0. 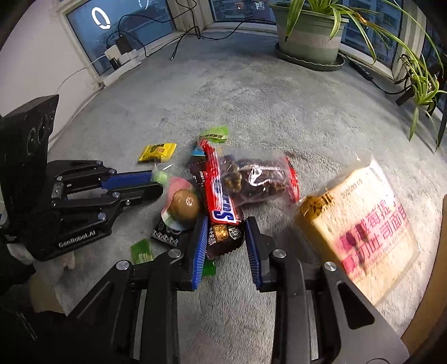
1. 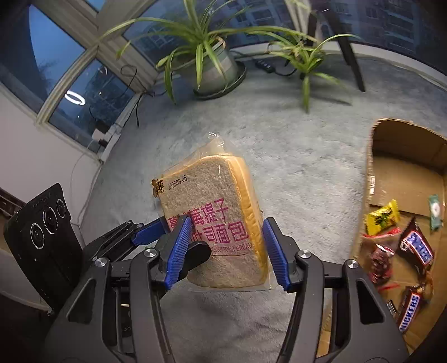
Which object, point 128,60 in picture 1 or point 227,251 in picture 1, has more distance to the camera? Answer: Point 128,60 in picture 1
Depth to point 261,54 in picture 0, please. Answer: Approx. 292 mm
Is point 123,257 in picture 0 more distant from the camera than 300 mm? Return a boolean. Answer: False
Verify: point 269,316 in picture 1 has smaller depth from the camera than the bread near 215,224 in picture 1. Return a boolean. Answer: False
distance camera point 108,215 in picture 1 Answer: Approx. 420 mm
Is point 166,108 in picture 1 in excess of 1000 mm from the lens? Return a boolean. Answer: False
